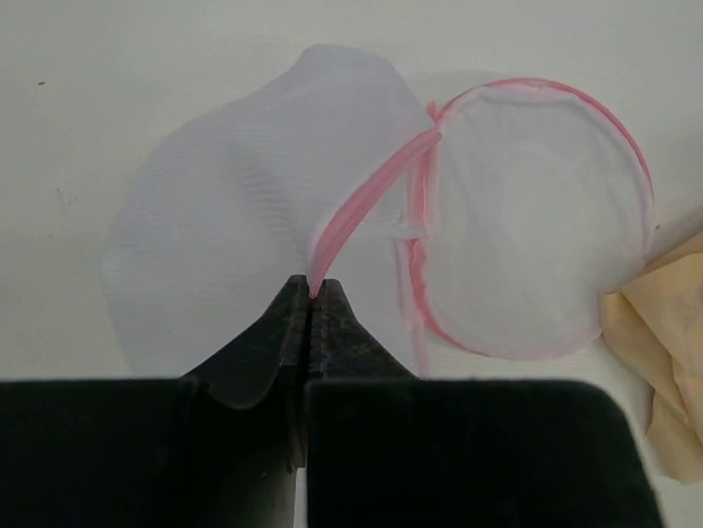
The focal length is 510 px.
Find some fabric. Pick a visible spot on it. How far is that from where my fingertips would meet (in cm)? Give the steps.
Where the fingertips would meet: pixel (314, 286), depth ~ 14.9 cm
Fabric: pixel (676, 324), depth ~ 27.2 cm
Forward = object depth - fingertip depth = 27.2 - 14.9 = 12.3 cm
Right of the fingertips ~ 18.9 cm
Down from the fingertips ~ 3.4 cm
Straight-line distance = sqrt(forward**2 + right**2 + down**2) = sqrt(12.3**2 + 18.9**2 + 3.4**2) = 22.8 cm
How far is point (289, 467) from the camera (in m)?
0.065
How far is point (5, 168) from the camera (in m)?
0.300
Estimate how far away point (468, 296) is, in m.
0.303
